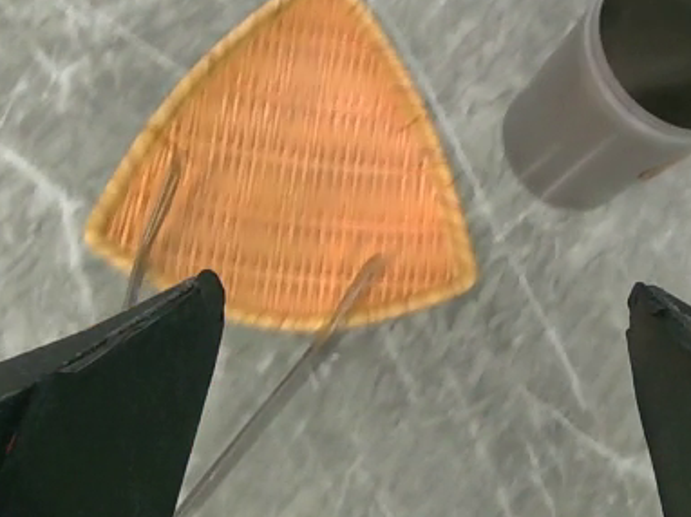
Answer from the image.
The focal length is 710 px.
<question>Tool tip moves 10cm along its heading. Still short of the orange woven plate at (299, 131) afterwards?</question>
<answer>Yes</answer>
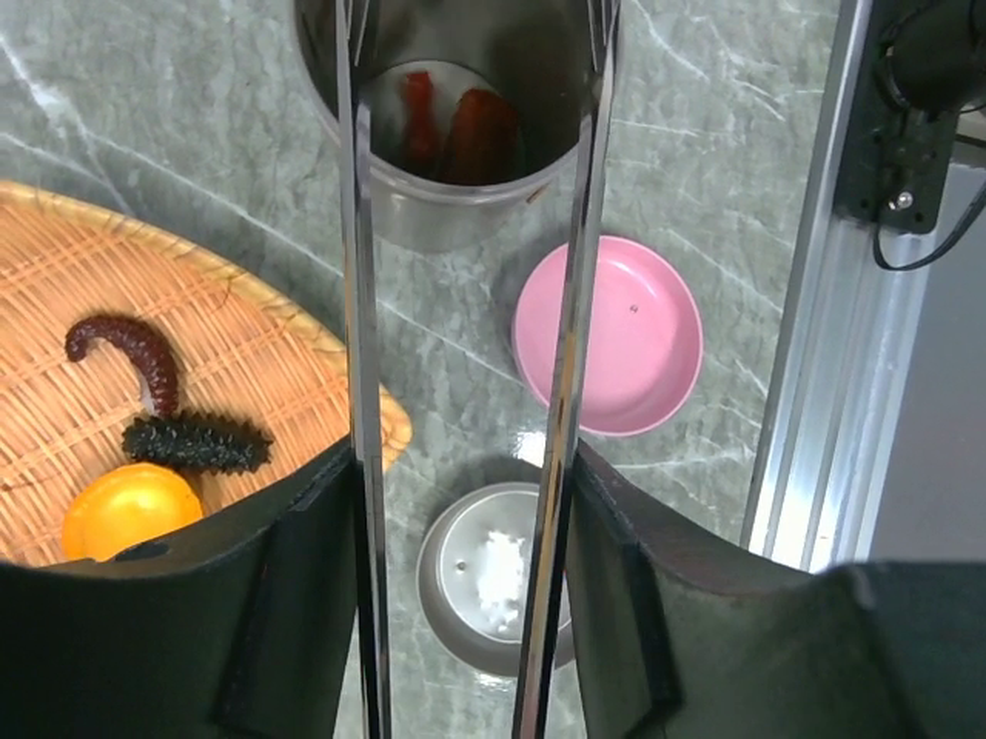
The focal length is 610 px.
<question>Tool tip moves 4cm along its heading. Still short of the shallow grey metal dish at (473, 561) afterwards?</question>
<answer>Yes</answer>
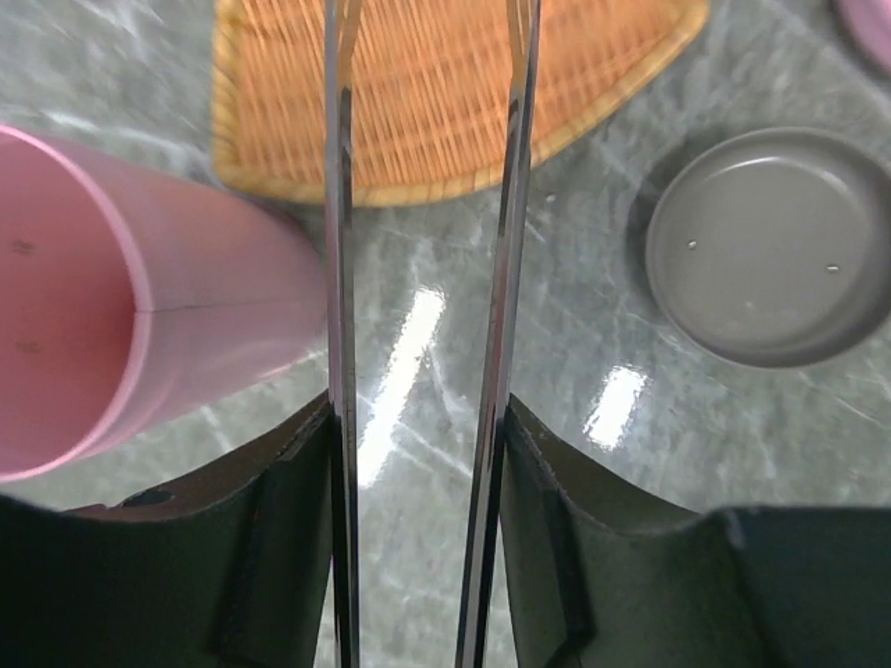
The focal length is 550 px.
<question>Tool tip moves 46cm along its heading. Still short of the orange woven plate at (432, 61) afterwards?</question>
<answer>No</answer>
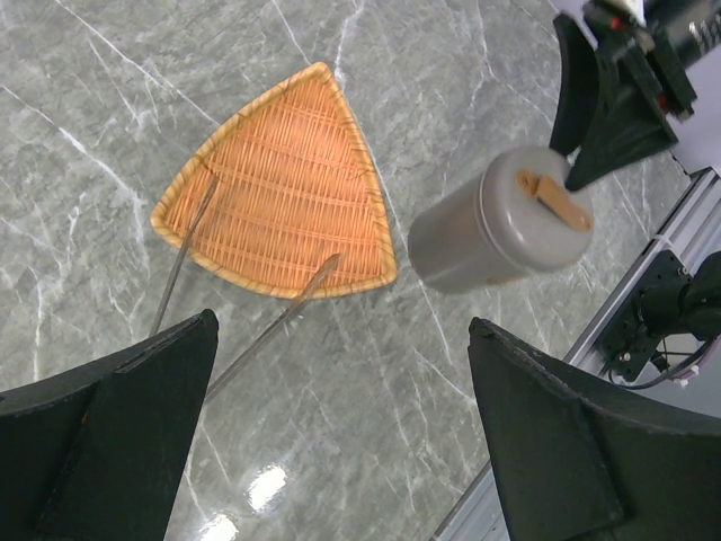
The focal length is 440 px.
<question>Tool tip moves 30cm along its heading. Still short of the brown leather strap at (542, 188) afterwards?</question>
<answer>No</answer>
